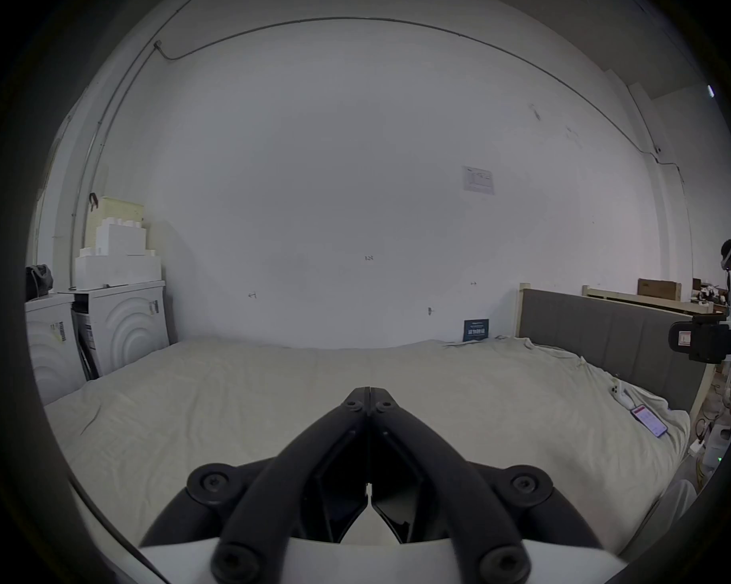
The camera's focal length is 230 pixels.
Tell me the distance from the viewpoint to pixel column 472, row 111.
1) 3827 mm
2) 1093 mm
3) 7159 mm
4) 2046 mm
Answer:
2) 1093 mm
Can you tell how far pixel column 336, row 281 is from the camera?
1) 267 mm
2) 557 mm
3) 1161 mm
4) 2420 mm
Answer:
3) 1161 mm
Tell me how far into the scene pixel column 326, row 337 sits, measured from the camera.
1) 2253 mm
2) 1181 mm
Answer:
2) 1181 mm
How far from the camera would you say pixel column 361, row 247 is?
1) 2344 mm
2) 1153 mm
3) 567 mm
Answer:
2) 1153 mm
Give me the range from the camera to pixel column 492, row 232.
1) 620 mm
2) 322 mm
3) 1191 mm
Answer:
3) 1191 mm
